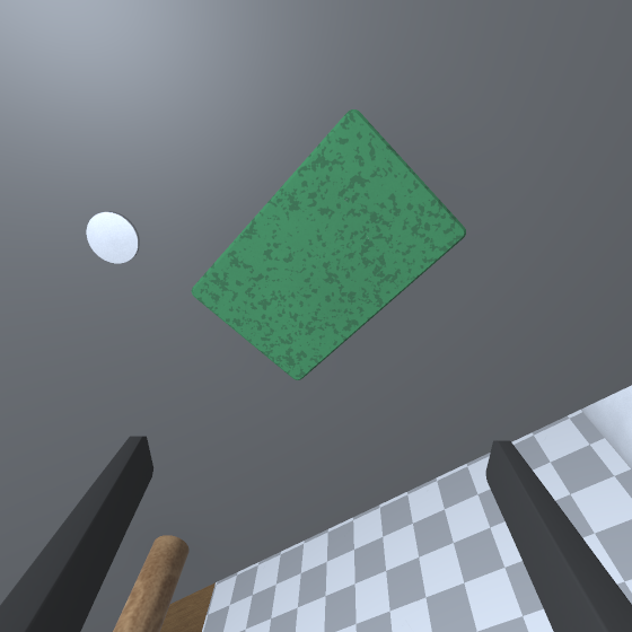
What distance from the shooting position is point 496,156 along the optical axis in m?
0.18

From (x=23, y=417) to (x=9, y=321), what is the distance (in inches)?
2.63

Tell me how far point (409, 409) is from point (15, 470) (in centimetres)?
26.0

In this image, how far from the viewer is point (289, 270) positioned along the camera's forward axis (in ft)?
0.53

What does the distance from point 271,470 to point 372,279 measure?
0.16 meters

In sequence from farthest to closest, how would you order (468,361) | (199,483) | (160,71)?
(199,483), (468,361), (160,71)

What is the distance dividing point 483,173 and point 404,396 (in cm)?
12.1

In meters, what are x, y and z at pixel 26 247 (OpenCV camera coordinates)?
(-0.146, -0.034, 0.207)

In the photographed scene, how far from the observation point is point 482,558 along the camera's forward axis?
1.831 ft

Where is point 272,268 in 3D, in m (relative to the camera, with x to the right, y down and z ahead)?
(-0.017, -0.019, 0.163)

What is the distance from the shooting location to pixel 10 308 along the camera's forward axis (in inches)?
8.76

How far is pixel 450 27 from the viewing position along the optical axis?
0.16 m

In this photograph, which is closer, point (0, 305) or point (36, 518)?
point (0, 305)

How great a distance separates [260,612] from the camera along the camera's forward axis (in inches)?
28.76

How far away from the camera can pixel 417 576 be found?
59.7 centimetres

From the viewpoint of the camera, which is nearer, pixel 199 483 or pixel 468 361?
pixel 468 361

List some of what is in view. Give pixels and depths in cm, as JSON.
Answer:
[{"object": "cylinder", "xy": [154, 587], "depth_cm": 25.8}, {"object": "sponge", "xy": [328, 249], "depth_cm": 15.8}, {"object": "coin", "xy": [113, 237], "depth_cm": 20.0}]

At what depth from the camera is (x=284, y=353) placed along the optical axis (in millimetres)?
178
